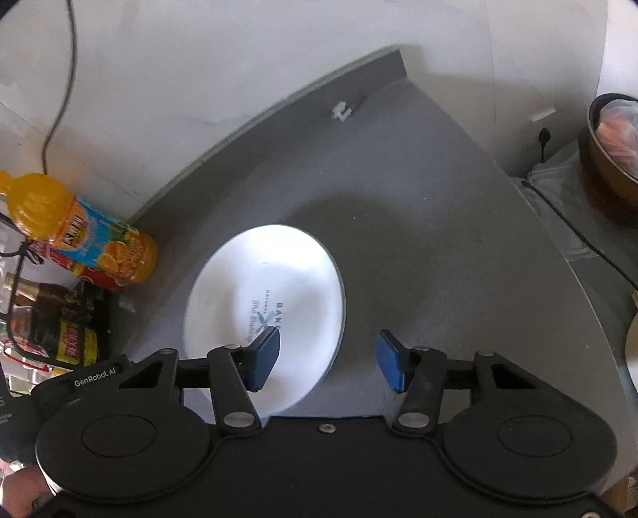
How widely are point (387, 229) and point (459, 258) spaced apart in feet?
0.230

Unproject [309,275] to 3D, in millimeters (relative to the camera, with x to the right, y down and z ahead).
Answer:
(-16, 13, 260)

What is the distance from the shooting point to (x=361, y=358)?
22.9 cm

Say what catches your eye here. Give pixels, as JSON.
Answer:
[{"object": "dark pan", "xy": [614, 143]}]

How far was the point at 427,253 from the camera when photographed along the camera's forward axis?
0.239 metres

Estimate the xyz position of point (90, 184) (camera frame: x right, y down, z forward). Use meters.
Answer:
(-0.337, -0.109, 0.312)

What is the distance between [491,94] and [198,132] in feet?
1.549

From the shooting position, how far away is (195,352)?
26.4 cm

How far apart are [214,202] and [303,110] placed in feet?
0.562

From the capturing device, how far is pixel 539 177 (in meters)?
0.432

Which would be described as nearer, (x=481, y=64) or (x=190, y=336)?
(x=190, y=336)

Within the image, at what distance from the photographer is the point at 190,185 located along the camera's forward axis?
1.222ft

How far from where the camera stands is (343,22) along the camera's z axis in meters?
0.259

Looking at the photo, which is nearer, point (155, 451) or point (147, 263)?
point (155, 451)

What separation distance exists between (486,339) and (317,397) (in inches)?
5.63

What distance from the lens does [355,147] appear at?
316 millimetres

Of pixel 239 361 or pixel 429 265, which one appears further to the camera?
pixel 429 265

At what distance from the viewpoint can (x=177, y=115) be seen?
295 millimetres
